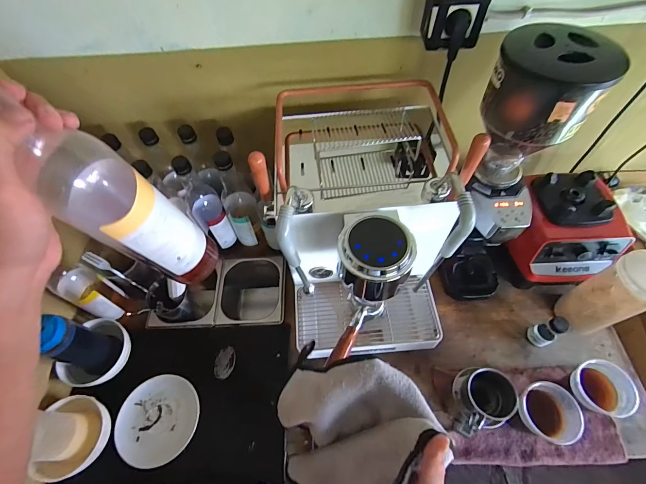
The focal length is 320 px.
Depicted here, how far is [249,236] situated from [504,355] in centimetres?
60.9

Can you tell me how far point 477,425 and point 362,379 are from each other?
32.4cm

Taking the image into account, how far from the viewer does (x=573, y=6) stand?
0.51 metres

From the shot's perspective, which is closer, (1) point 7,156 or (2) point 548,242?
(1) point 7,156

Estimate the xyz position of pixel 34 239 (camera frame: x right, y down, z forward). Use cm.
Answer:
(-18.2, -0.1, 20.2)

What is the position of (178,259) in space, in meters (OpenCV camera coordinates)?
(-0.155, 0.019, 0.342)

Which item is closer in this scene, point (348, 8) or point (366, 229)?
point (366, 229)

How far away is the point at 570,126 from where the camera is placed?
1.465ft

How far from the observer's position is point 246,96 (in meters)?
0.61

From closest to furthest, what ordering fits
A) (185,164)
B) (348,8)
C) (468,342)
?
(348,8) → (185,164) → (468,342)

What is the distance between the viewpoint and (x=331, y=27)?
51.7 centimetres

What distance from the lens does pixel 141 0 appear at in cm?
47.4

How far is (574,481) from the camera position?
1.11 m

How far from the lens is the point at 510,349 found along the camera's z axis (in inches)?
26.43

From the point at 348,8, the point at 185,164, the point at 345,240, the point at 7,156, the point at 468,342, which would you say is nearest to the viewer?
the point at 7,156

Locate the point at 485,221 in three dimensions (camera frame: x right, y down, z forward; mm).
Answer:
(294, -37, 577)

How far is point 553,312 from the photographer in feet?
2.25

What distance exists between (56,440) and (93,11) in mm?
665

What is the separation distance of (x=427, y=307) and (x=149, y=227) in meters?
0.54

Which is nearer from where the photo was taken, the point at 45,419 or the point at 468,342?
the point at 45,419

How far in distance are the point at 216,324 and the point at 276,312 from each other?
0.446 ft

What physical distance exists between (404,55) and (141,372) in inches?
31.01

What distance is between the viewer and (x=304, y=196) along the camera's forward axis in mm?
474
